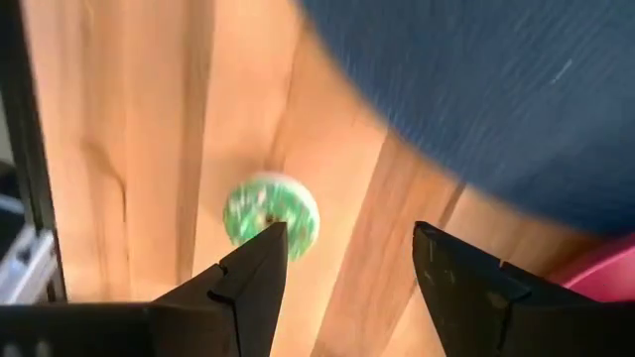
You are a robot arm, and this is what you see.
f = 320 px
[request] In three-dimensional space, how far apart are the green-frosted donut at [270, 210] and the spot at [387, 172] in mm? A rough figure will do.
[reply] 56 mm
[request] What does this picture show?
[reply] Seen between two black gripper fingers, a green and white donut-like ring lies on a wooden surface near a large blue item and a bit of something pink.
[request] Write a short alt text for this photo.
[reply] Blurry view past open gripper jaws of a green-topped ring on wood beside a blue item.
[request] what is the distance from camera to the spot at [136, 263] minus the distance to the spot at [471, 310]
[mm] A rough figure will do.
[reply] 122 mm
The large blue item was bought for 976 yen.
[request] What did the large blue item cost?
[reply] It cost 976 yen.
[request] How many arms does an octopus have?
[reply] An octopus has eight arms.
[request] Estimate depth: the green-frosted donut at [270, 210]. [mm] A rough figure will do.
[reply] 141 mm
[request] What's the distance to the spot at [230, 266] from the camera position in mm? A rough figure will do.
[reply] 73 mm
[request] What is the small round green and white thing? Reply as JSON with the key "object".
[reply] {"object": "donut"}
